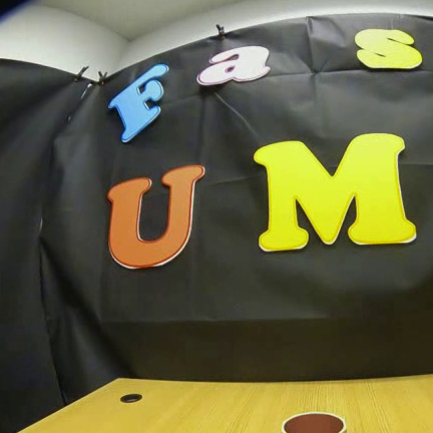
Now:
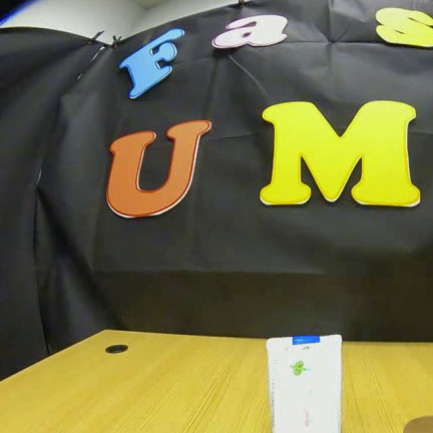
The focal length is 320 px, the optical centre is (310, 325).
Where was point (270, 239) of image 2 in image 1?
[272, 285]
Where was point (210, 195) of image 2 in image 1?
[211, 244]
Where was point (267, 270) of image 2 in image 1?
[272, 314]
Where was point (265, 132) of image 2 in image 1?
[258, 176]
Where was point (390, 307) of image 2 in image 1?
[395, 342]
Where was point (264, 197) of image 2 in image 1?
[263, 244]
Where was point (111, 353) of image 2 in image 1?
[126, 402]
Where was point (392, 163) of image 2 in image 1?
[385, 199]
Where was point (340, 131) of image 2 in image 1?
[331, 170]
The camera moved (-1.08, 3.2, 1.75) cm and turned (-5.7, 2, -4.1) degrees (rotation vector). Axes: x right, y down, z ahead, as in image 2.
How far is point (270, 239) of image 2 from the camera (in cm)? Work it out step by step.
In image 1: (272, 285)
Lens distortion: too large to triangulate
Depth by eye ~ 64.7 cm
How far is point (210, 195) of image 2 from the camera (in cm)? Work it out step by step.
In image 1: (211, 244)
Lens distortion: too large to triangulate
Depth by eye ~ 62.7 cm
